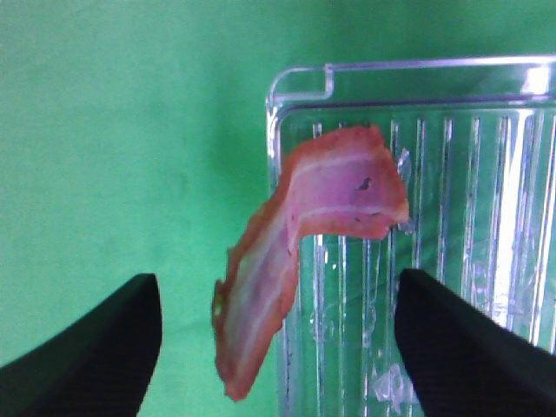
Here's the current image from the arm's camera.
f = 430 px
[request] Give the depth of the spot at (274, 147) relative to the camera. Use centimeters.
[reply] 18.9 cm
[request] Which would the camera see as farther away: the bacon strip at (300, 226) or the spot at (135, 296)?
[reply] the bacon strip at (300, 226)
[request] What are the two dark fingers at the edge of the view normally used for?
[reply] They are used for gripping and holding objects.
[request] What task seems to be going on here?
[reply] A strip that looks like bacon seems to be being moved into or out of a clear ribbed container.
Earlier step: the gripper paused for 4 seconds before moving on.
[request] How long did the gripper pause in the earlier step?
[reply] 4 seconds
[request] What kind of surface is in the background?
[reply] It is a plain green surface.
